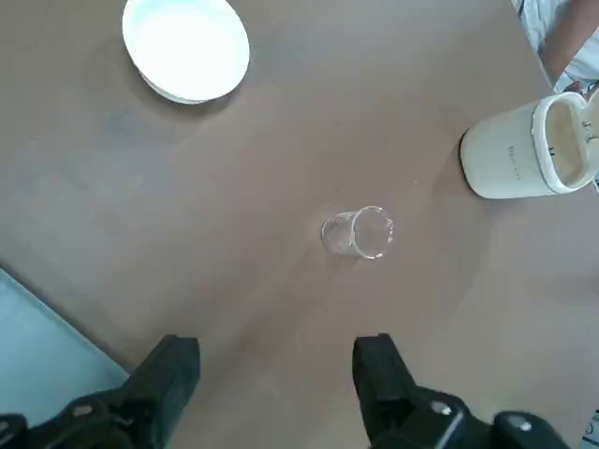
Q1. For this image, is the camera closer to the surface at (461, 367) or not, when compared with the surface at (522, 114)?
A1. No.

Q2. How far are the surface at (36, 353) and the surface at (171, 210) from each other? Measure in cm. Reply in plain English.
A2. The surface at (171, 210) lies at a distance from the surface at (36, 353) of about 17 cm.

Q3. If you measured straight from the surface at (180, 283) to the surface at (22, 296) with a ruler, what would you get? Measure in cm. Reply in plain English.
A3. The estimated distance from the surface at (22, 296) to the surface at (180, 283) is 13 cm.

